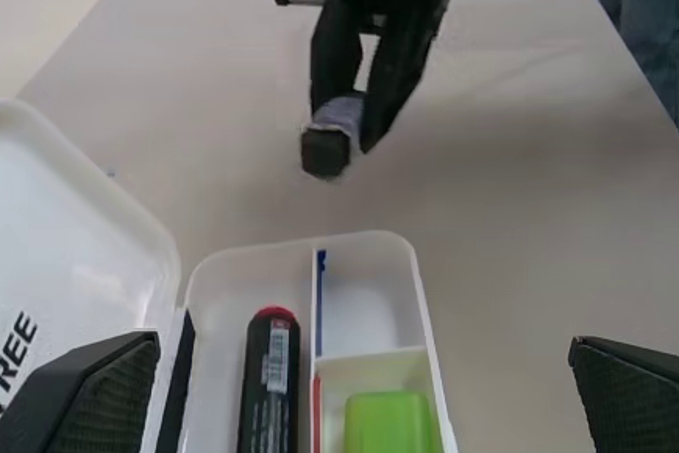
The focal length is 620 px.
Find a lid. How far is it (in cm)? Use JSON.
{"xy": [386, 425], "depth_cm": 18.2}
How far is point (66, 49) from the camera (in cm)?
50.5
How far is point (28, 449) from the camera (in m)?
0.063
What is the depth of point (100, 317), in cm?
19.7
